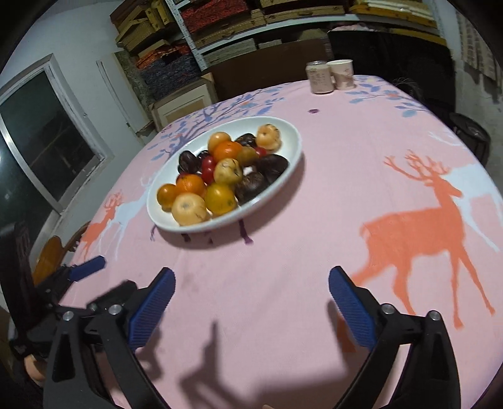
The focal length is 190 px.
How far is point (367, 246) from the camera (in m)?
0.156
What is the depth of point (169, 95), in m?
1.277
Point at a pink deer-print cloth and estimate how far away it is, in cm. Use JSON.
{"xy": [250, 331], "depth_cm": 14.5}
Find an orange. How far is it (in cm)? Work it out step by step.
Position in the image: (226, 149)
Edge pixels: (212, 154), (242, 147)
Span in the image = √((242 - 212)² + (154 - 147)²) = 31 px
Physical span ≈ 4.5 cm
Depth = focal length × physical span / span in the image = 190 × 4.5 / 31 = 27.6 cm
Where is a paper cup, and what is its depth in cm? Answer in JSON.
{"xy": [341, 68], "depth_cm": 35.7}
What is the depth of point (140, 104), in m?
1.309
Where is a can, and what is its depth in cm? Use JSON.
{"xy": [318, 71], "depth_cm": 37.6}
